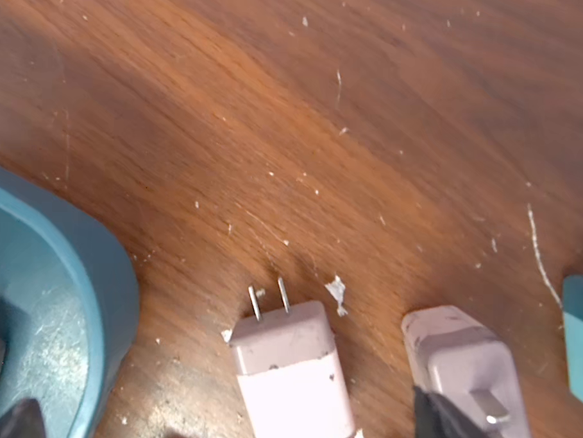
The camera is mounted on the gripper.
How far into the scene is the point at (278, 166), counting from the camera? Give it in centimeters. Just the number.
19.5
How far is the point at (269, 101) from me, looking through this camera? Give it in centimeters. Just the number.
19.2
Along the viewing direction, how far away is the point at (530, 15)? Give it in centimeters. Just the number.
19.4
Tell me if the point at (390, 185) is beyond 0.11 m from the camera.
yes
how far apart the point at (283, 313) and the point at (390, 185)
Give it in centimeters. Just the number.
6.8
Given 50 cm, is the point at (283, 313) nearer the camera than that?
yes
